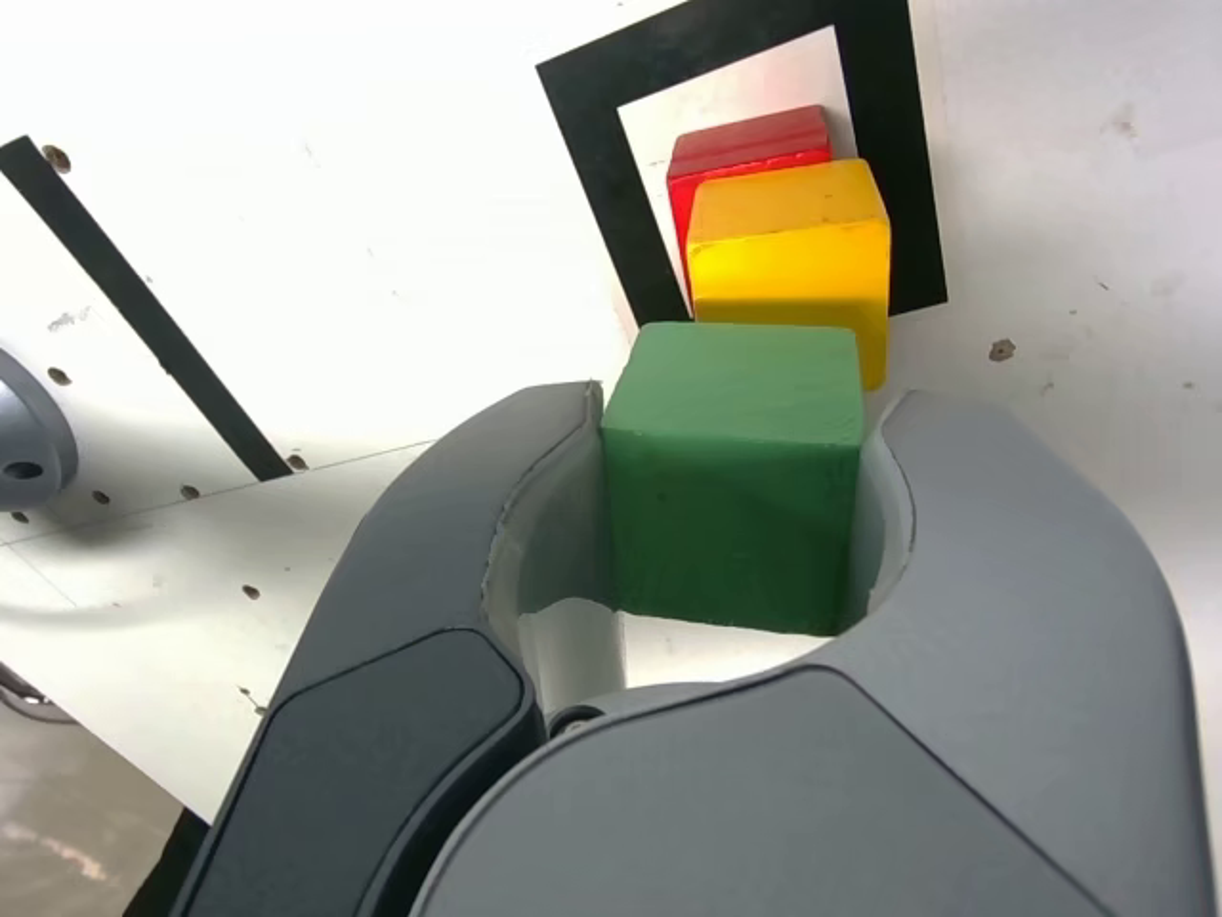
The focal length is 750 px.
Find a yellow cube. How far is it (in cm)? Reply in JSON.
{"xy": [787, 243], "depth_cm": 14.7}
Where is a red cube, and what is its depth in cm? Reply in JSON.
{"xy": [787, 138], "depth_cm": 18.8}
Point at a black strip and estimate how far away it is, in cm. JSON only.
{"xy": [205, 396], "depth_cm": 30.5}
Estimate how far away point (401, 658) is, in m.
0.073
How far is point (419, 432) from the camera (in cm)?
29.9
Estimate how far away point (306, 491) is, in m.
0.330
